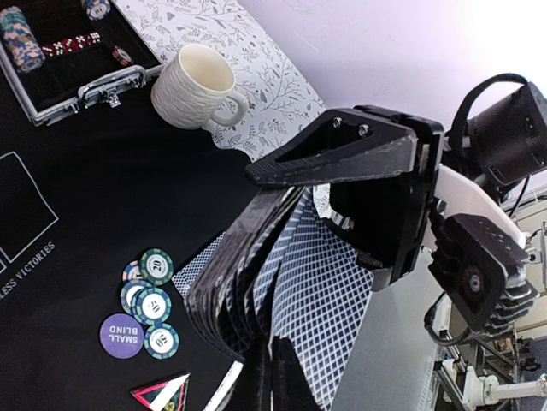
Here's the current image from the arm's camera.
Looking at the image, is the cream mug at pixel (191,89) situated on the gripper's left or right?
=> left
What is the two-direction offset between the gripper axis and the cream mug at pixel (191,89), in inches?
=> 3.9 in to the left; 2.7 in up
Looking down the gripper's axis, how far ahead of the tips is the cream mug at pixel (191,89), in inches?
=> roughly 11.7 in
